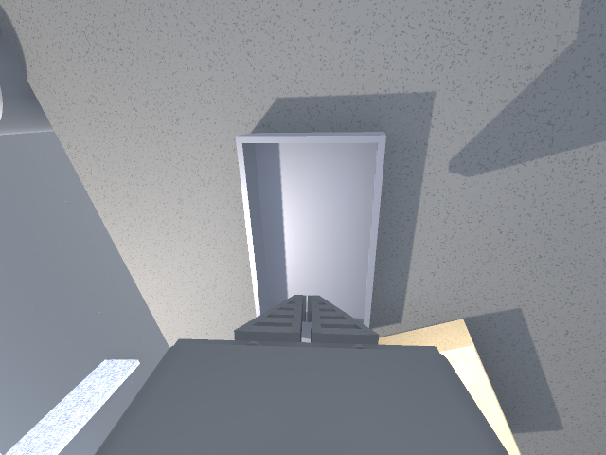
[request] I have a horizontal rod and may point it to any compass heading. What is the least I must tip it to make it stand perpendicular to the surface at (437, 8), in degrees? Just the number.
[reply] 90
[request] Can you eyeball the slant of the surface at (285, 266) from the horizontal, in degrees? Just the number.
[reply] 0
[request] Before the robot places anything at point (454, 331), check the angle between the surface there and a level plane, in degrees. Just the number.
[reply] 90
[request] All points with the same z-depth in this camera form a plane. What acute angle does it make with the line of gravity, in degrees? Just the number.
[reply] 63
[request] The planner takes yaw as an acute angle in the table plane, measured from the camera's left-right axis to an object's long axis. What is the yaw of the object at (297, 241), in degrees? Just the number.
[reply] 88
